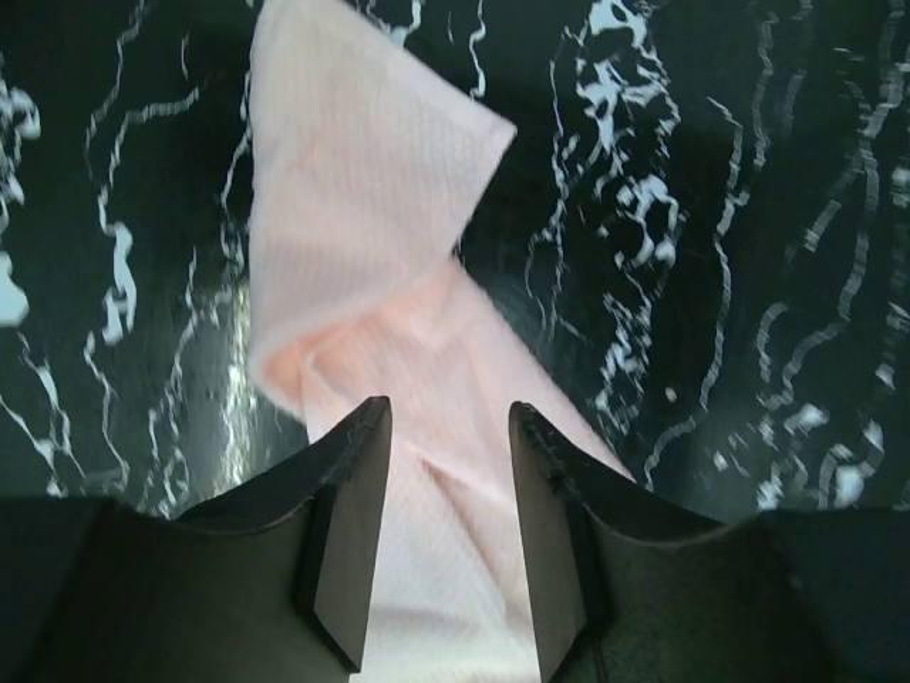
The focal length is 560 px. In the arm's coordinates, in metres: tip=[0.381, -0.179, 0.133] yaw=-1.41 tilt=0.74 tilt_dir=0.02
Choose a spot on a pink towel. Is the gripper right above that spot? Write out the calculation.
Pink towel: at (377, 160)
Going straight down, the gripper lands at: (423, 356)
Offset right in the picture ≈ -0.020 m
Offset up in the picture ≈ 0.086 m
Picture right, in the arm's axes = (cos(yaw), sin(yaw)) = (cos(-1.41), sin(-1.41)) = (0.160, -0.987)
Picture up, in the arm's axes = (-sin(yaw), cos(yaw)) = (0.987, 0.160)
Move = offset right × picture right + offset up × picture up = -0.020 × (0.160, -0.987) + 0.086 × (0.987, 0.160) = (0.082, 0.034) m
Goal = tip + move = (0.381, -0.179) + (0.082, 0.034) = (0.463, -0.145) m
Length of the move = √(0.082² + 0.034²) = 0.089 m
Lined up (within 0.02 m)? 0.089 ≥ 0.02, so no
